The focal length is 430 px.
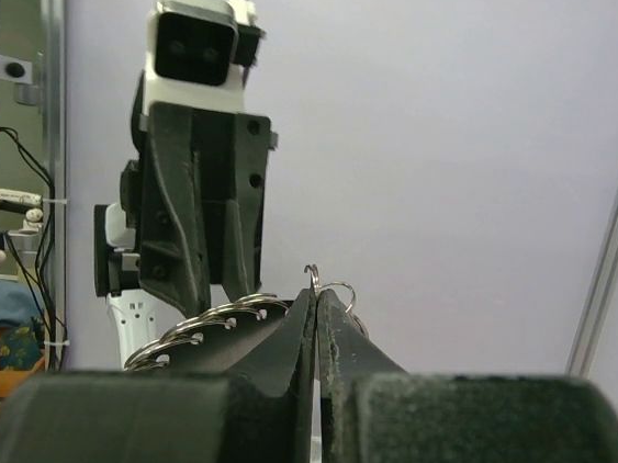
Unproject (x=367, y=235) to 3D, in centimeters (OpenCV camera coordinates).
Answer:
(10.8, 0.7, 79.3)

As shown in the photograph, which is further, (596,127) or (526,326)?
(526,326)

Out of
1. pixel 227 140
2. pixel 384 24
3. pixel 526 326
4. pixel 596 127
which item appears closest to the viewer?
pixel 227 140

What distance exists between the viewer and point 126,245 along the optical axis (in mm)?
547

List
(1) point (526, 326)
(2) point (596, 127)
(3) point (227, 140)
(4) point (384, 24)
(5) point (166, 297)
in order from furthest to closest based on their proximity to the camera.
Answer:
(1) point (526, 326), (2) point (596, 127), (4) point (384, 24), (3) point (227, 140), (5) point (166, 297)

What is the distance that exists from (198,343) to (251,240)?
0.069m

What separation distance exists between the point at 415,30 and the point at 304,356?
0.757m

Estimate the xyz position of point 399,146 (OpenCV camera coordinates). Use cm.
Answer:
(16.0, -15.1, 76.4)

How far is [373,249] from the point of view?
0.798 meters

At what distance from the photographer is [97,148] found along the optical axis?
730 millimetres

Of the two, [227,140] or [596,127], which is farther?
[596,127]

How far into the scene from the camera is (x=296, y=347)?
0.301ft

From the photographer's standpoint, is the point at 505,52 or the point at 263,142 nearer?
the point at 263,142

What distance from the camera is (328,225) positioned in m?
0.786

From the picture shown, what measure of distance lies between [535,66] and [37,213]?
1744 mm

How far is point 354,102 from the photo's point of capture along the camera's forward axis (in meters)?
0.746

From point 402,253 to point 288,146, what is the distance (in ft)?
0.945

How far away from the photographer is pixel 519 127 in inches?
30.14

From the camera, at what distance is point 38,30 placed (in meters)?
0.685

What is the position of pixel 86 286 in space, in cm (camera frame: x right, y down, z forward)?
(-40.0, 10.0, 77.6)

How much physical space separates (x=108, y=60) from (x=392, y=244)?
22.56 inches

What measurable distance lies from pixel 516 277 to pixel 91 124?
815mm

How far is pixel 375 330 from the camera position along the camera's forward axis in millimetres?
837
